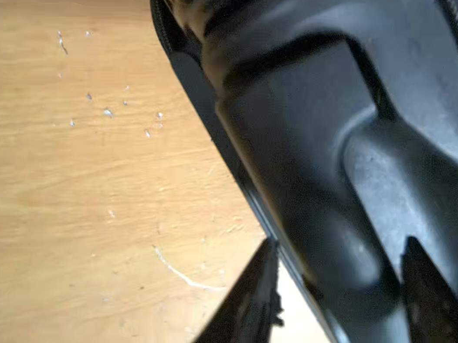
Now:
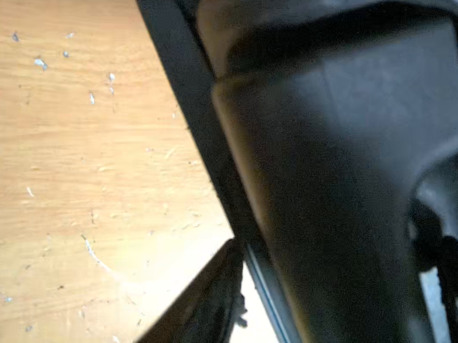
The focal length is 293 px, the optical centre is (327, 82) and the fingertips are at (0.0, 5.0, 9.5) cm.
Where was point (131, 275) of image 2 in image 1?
[193, 275]
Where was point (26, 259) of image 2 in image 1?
[115, 267]
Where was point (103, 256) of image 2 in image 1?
[170, 260]
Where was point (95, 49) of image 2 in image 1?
[145, 95]
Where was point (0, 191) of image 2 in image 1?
[91, 215]
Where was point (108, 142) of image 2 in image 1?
[164, 167]
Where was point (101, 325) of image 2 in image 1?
[175, 318]
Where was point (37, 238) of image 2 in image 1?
[121, 250]
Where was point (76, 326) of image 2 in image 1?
[157, 319]
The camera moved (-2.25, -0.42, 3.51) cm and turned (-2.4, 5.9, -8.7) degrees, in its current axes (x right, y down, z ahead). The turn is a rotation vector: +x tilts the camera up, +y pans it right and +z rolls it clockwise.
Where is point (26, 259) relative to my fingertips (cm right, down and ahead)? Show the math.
Match in image 1: (115, 267)
Lens distortion: small, but non-square pixels can throw off triangulation
Depth by eye ≈ 17.9 cm
Right of the camera ≈ -18.5 cm
Down from the camera ≈ 10.2 cm
Offset = (right, down, depth) − fingertips = (-18.5, 10.2, 17.9) − (0.0, 5.0, 9.5) = (-18.5, 5.2, 8.4) cm
Between the fingers? no
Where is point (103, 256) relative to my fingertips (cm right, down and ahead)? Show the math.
Match in image 1: (170, 260)
Lens distortion: small, but non-square pixels can throw off triangulation
Depth by eye ≈ 19.3 cm
Right of the camera ≈ -14.9 cm
Down from the camera ≈ 10.8 cm
Offset = (right, down, depth) − fingertips = (-14.9, 10.8, 19.3) − (0.0, 5.0, 9.5) = (-14.9, 5.8, 9.8) cm
Between the fingers? no
